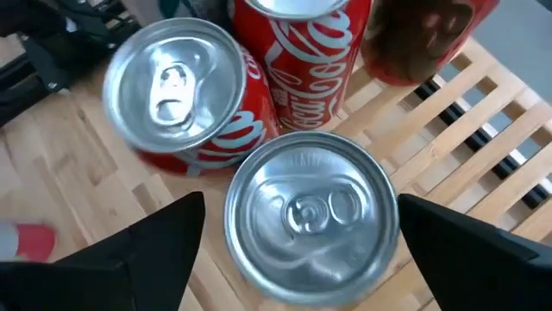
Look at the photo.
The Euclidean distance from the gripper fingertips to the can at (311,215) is 1.8 cm.
